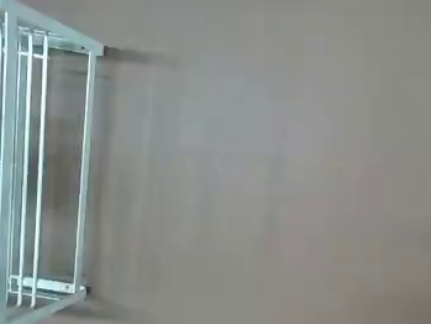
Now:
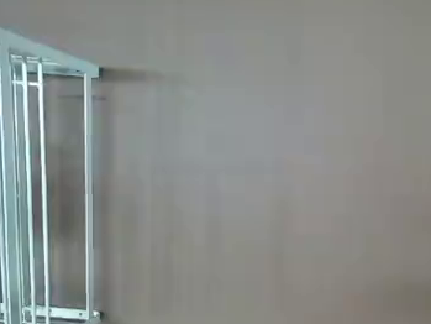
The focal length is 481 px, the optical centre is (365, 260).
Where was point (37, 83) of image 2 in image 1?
[42, 56]
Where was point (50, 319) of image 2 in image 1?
[36, 290]
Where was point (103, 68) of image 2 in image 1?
[108, 47]
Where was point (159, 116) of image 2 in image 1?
[160, 99]
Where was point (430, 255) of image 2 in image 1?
[415, 255]
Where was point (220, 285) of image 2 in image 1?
[207, 269]
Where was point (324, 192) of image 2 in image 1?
[316, 186]
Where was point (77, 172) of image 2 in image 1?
[74, 147]
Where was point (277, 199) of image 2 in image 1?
[269, 189]
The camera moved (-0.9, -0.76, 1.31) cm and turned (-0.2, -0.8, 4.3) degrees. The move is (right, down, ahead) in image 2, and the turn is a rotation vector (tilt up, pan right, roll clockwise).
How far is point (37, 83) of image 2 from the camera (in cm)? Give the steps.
In image 1: (42, 56)
Lens distortion: small
Corrected for the turn = (42, 56) rotated by (0.2, 0.8, -4.3) degrees = (37, 80)
Shift in y = 80 - 83 = -3 px, too small to triangulate
Estimated depth ≈ 56.2 cm
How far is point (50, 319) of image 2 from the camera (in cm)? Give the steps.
In image 1: (36, 290)
Lens distortion: small
Corrected for the turn = (36, 290) rotated by (0.2, 0.8, -4.3) degrees = (49, 312)
Shift in y = 312 - 319 = -7 px, too small to triangulate
Estimated depth ≈ 60.4 cm
